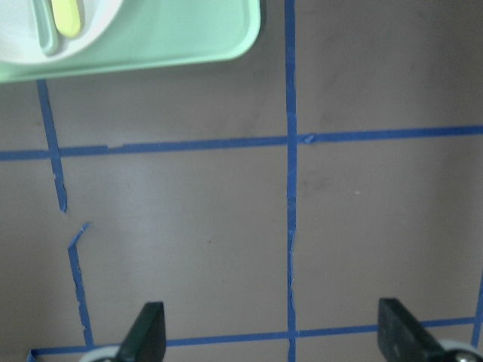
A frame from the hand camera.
Is the gap between the fingertips and the plate @ (19, 41) smaller than 20 centimeters?
1) Yes 2) No
2)

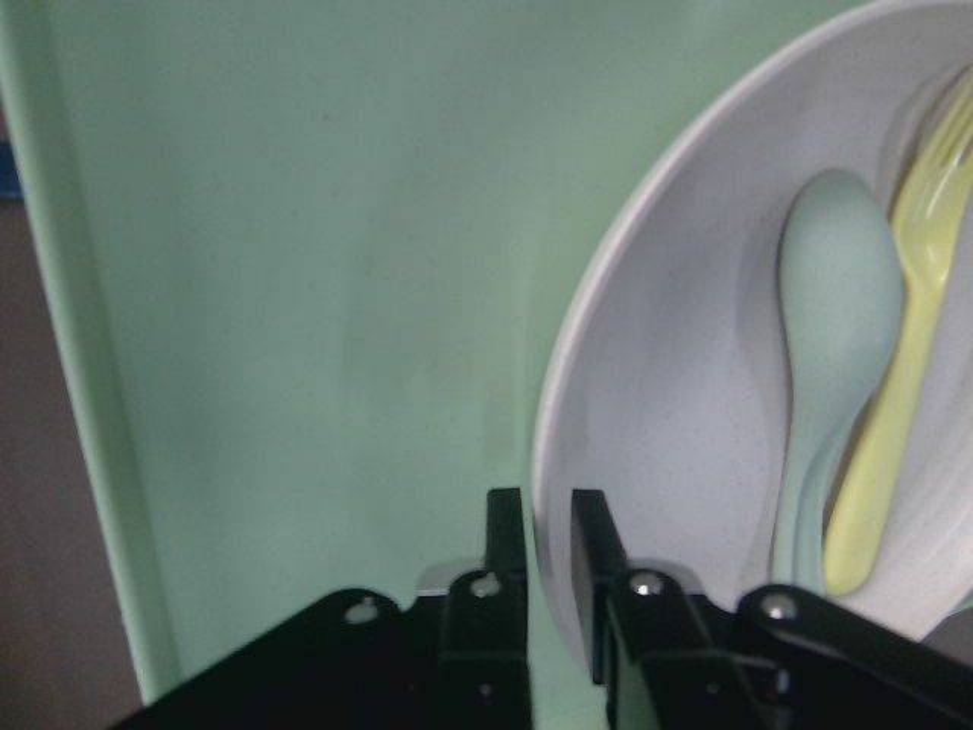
Is the gap between the fingertips and the plate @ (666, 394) smaller than 2.5 centimeters?
1) No 2) Yes
1)

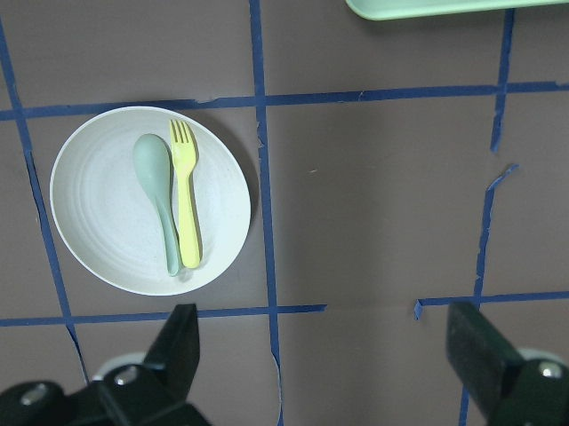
Is the gap between the fingertips and the plate @ (108, 224) smaller than 56 centimeters?
1) No 2) Yes
2)

